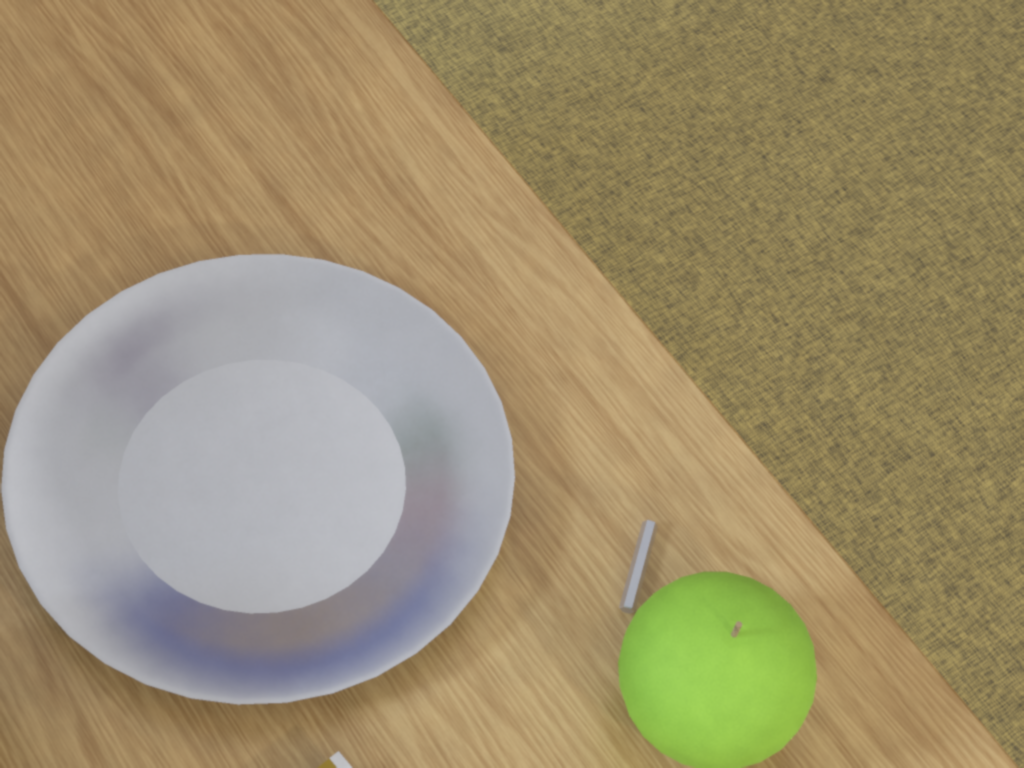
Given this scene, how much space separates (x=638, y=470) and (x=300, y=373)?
15.9 centimetres

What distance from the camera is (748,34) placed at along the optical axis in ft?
5.91

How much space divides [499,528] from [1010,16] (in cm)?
124.9

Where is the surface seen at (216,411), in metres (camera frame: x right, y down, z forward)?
(-0.132, 0.012, 0.819)

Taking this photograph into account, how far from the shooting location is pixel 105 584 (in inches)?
30.10

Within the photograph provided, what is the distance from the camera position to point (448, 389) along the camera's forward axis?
82.2 cm

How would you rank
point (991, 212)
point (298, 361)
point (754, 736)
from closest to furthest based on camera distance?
point (754, 736) → point (298, 361) → point (991, 212)

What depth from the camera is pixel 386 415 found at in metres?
0.82

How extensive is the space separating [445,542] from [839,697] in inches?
7.07

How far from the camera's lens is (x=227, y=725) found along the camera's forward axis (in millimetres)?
750

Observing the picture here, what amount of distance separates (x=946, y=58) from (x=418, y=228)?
1064 millimetres

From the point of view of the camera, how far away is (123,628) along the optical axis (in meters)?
0.75

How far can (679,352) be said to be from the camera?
1605mm

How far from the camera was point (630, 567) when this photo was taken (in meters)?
0.80

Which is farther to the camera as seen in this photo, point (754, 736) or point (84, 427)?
point (84, 427)

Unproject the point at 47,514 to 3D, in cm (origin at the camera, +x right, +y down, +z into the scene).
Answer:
(-19.6, 5.5, 77.4)

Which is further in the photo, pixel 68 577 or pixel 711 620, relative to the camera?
pixel 68 577
